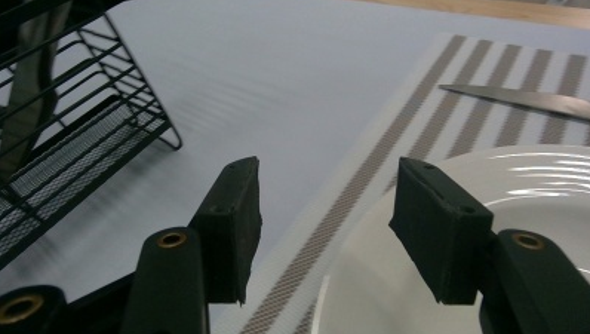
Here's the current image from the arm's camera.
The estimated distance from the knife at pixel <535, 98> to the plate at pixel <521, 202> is 11 centimetres.
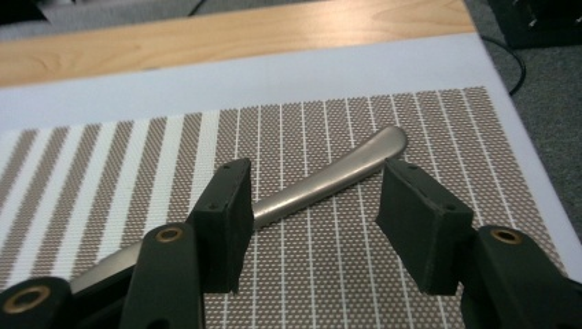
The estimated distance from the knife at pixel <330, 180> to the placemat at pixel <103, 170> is 13 centimetres.
